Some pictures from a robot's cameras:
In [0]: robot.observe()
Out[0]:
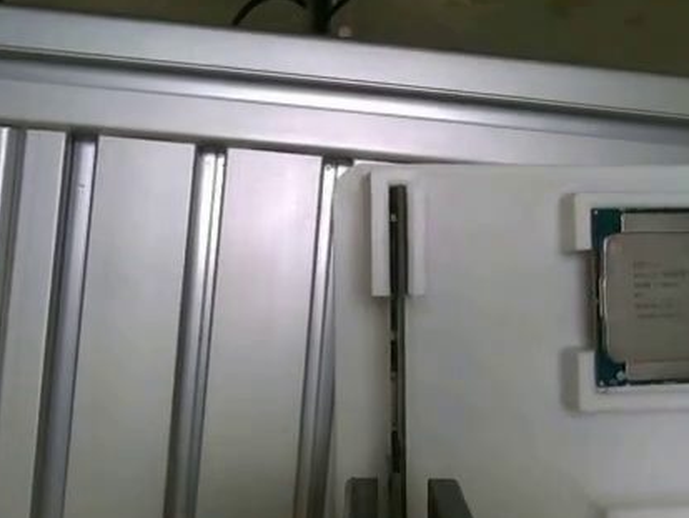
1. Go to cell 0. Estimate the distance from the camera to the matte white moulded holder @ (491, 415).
19.6 cm
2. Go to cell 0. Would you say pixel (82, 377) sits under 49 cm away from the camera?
Yes
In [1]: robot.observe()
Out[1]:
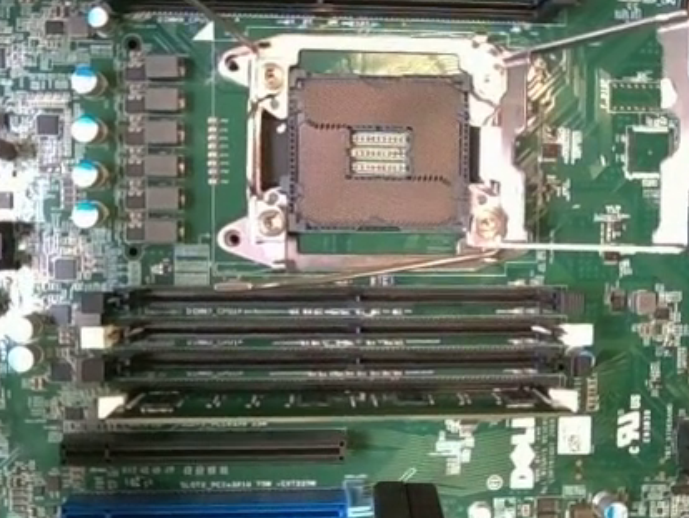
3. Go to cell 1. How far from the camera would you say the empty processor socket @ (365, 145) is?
21.5 cm
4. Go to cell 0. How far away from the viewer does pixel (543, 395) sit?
19.7 cm
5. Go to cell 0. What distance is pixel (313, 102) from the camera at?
21.0 cm
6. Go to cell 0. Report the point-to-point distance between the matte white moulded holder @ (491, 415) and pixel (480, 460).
1.4 cm
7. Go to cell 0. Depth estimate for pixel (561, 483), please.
19.6 cm
